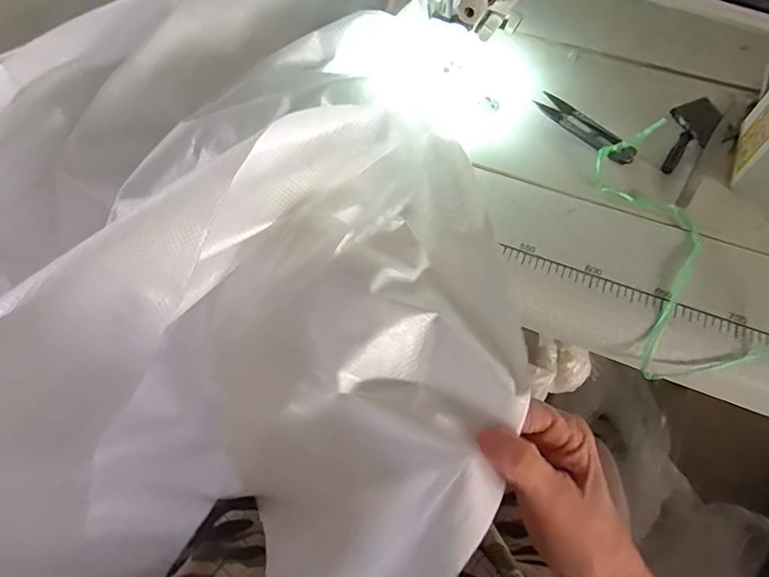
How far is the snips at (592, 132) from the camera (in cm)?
42.4
